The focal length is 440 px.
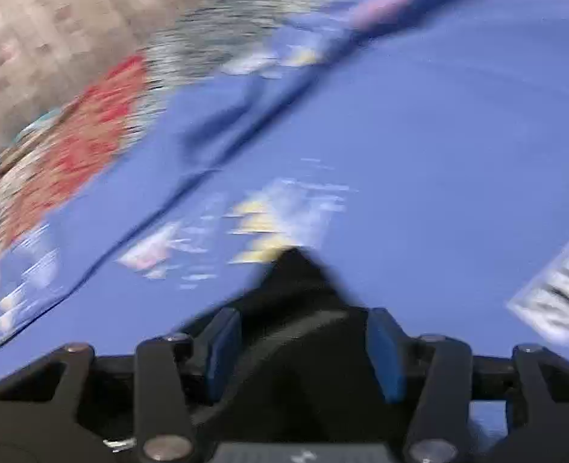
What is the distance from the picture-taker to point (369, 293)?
0.794 ft

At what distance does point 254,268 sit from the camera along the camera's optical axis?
32.3 centimetres

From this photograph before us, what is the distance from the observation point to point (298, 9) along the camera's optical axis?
25.29 inches

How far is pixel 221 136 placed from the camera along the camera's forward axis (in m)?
0.549

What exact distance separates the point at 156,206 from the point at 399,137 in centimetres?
30.8

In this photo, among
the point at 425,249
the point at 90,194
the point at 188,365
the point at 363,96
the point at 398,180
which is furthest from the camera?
the point at 90,194

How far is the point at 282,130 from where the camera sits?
49.8 centimetres

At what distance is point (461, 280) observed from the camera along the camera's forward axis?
210 mm

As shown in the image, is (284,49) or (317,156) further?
(284,49)

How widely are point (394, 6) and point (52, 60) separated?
1132 millimetres

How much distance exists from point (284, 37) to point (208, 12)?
357mm

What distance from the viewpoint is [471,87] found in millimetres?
337

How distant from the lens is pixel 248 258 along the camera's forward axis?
337 millimetres

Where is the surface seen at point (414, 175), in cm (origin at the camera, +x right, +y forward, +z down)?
(8.8, 29.5, -3.7)

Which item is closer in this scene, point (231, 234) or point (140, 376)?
point (140, 376)

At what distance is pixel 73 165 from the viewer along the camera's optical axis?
0.645 m

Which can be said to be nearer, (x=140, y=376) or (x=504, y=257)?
(x=140, y=376)

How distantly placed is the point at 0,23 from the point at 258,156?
1.179 meters

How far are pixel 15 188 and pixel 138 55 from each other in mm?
414

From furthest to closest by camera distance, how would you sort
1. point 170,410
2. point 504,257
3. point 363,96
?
point 363,96 → point 504,257 → point 170,410

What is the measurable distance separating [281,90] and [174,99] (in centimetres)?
15.1

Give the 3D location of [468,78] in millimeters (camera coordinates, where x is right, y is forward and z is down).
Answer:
(158, 349, -131)

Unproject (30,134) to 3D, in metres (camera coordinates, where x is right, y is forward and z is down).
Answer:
(-0.666, 1.024, -0.244)
